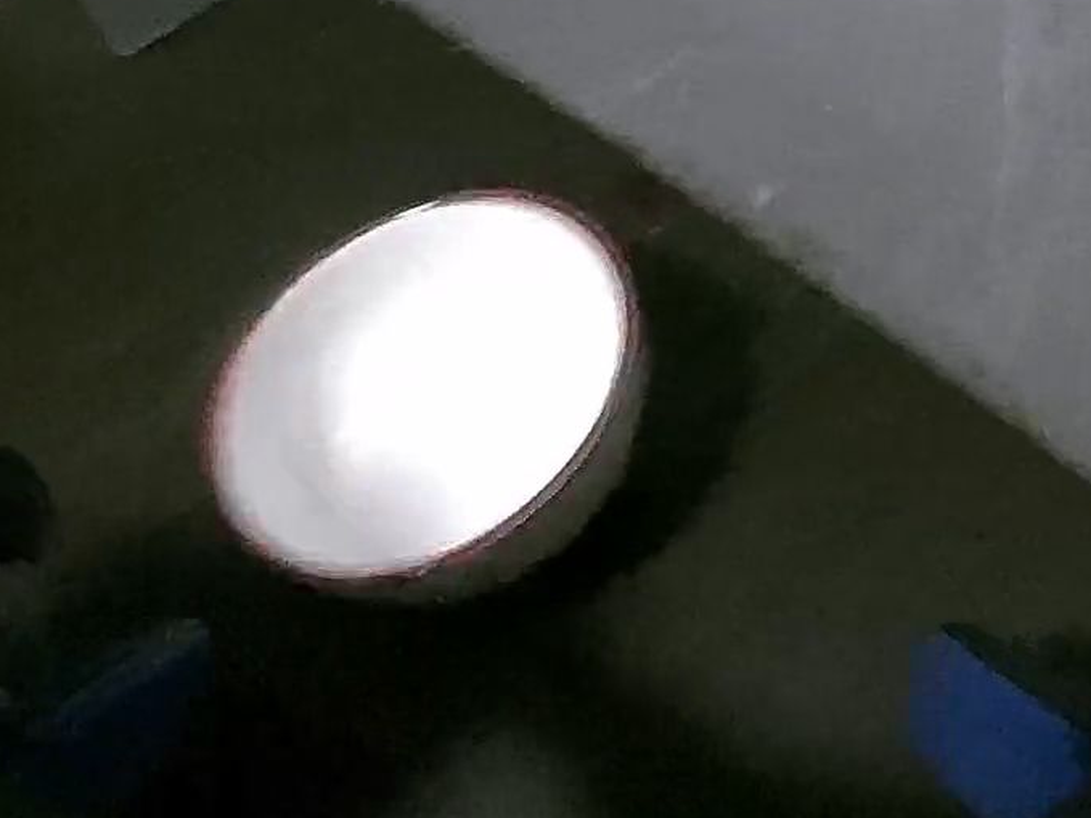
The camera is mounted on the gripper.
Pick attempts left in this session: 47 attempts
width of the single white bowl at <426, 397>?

8.5cm

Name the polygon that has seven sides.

A heptagon

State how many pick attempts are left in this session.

There are 47 attempts left in this session.

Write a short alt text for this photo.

A brightly lit white bowl sits on a dark surface, with blue gripper fingers at the lower edges.

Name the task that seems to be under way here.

Probably reaching for a bowl

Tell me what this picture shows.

It shows a round, white-lined piece of tableware on a dark surface, with a grey area in the upper right and blue gripper tips near the bottom corners.

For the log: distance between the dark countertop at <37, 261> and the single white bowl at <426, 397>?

20.2cm

